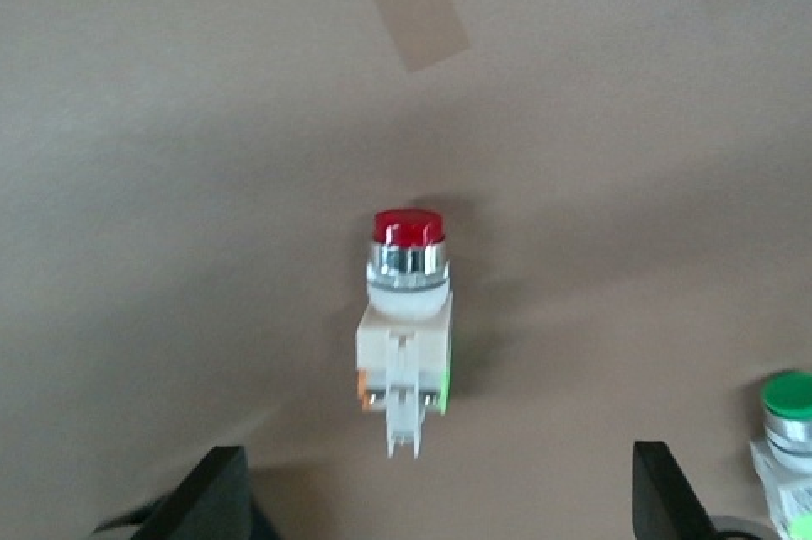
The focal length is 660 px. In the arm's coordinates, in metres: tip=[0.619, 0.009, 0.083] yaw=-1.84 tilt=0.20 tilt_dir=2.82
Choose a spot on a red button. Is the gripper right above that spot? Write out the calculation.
Red button: pixel (403, 226)
Spot straight below the gripper: (456, 347)
Gap right in the image ≈ -0.017 m
Gap up in the image ≈ 0.041 m
Image right, in the arm's axes = (cos(yaw), sin(yaw)) = (cos(-1.84), sin(-1.84)) = (-0.266, -0.964)
Image up, in the arm's axes = (-sin(yaw), cos(yaw)) = (0.964, -0.266)
Move = gap right · image right + gap up · image up = -0.017 · (-0.266, -0.964) + 0.041 · (0.964, -0.266) = (0.044, 0.005) m
Goal = tip + move = (0.619, 0.009) + (0.044, 0.005) = (0.663, 0.014) m
Distance to move = √(0.044² + 0.005²) = 0.044 m
Lined up (within 0.02 m)? 0.044 ≥ 0.02, so no
